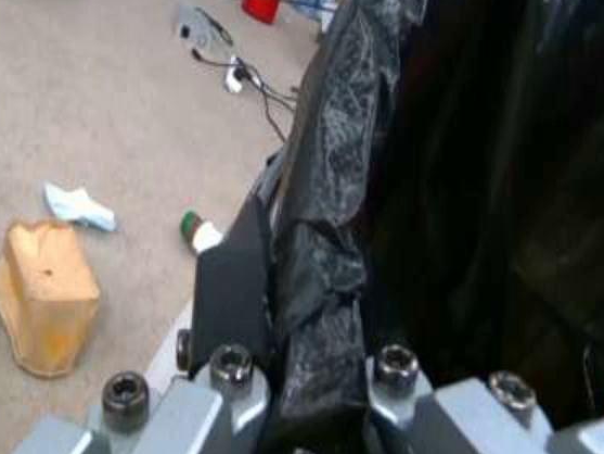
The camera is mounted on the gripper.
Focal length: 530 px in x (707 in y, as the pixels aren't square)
I'd like the distance from the camera to the spot at pixel column 532, row 253. -> 22.8 cm
Taking 7 cm as the threshold, is the spot at pixel column 394, row 37 beyond it from the camera? True or false? -> true
Depth estimate for the black liner near column 557, row 121, please. -> 20.0 cm
which one is more distant the spot at pixel column 31, row 328 or the tissue near column 80, row 205 -> the tissue near column 80, row 205
I'm wondering how far the tissue near column 80, row 205 is from the spot at pixel column 210, row 62. -> 105.0 cm
